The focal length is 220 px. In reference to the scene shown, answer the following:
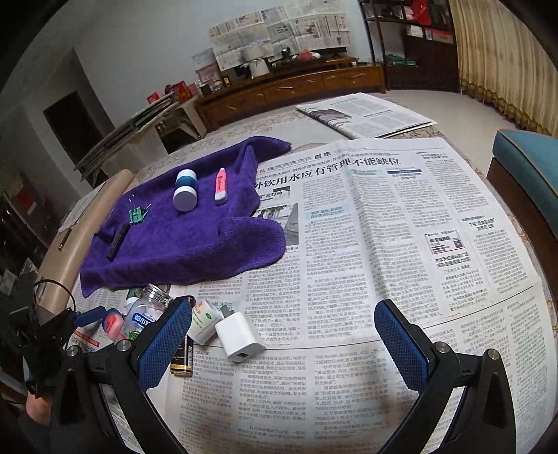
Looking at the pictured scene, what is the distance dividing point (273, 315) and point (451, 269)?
0.158m

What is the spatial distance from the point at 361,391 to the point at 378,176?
224mm

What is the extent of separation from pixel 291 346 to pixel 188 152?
1.756ft

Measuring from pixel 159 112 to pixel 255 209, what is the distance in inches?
64.05

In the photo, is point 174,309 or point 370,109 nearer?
point 174,309

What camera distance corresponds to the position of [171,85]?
5.832 ft

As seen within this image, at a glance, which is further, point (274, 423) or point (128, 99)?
point (128, 99)

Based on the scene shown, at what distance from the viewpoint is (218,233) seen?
0.191m

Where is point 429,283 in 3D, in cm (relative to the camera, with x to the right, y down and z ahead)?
(11.8, 3.6, 14.1)

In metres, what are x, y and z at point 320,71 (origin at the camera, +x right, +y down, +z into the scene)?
(0.335, -1.508, 1.496)

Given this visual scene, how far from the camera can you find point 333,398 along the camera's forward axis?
0.115m

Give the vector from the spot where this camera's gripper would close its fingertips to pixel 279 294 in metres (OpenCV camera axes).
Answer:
(-0.004, 0.011, 0.050)

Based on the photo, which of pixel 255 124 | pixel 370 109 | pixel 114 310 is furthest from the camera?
pixel 255 124

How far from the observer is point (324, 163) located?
274mm

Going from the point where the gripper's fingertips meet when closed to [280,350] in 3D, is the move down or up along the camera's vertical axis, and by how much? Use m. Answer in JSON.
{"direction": "down", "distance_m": 0.049}

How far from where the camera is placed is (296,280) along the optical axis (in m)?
0.183

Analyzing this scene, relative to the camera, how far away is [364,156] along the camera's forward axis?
0.851 ft

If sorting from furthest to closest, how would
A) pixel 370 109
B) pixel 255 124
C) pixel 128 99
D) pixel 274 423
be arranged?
pixel 128 99 > pixel 255 124 > pixel 370 109 > pixel 274 423

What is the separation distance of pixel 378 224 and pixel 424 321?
0.332 ft

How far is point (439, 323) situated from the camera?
119mm

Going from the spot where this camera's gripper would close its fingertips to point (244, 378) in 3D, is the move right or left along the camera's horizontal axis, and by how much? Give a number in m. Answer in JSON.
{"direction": "left", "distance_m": 0.031}

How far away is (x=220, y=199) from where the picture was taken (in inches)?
10.64

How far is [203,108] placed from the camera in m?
1.735

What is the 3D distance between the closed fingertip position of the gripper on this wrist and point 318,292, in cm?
5.1

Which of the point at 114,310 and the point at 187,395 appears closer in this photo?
the point at 187,395

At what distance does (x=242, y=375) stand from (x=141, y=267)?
0.163m

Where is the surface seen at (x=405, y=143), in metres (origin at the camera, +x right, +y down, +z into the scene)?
(0.187, -0.145, 0.267)
